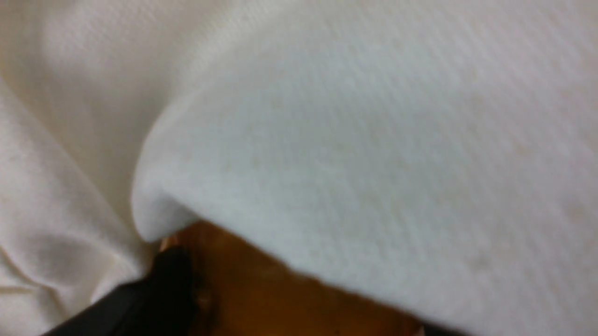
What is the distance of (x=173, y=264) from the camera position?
10.3 centimetres

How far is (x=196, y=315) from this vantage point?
11.1 centimetres

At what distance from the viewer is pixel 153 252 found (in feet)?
0.35

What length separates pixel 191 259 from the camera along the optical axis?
11.5 cm

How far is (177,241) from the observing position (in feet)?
0.38

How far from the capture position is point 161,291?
0.10m

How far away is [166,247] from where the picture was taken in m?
0.12
